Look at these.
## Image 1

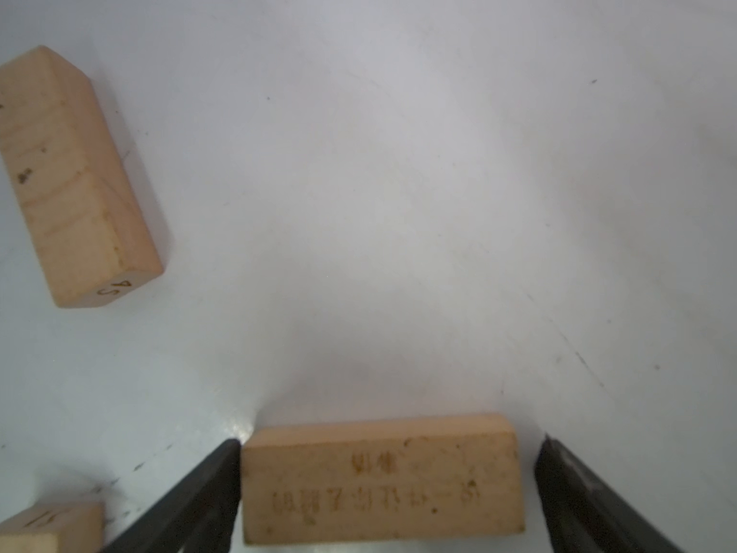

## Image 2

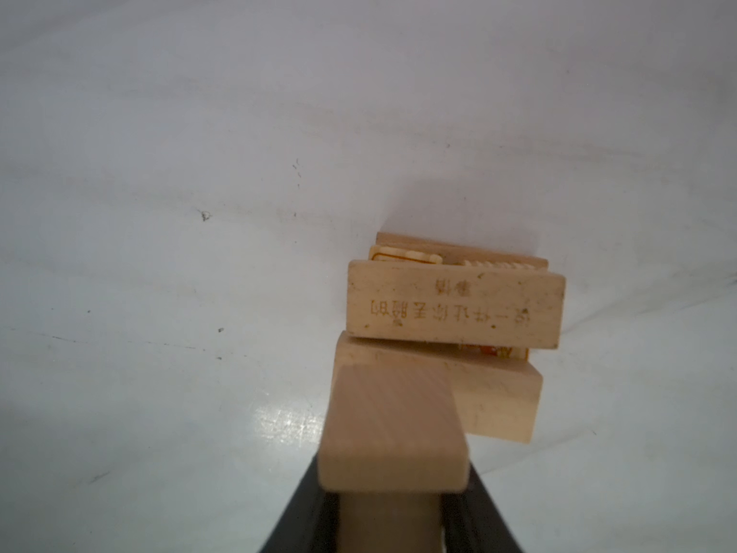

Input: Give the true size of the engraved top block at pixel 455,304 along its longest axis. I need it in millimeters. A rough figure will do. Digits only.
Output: 75
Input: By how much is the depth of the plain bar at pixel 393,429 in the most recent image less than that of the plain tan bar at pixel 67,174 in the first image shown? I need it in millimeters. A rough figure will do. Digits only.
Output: 29
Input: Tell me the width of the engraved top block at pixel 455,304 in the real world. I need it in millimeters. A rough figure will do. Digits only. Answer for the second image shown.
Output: 26
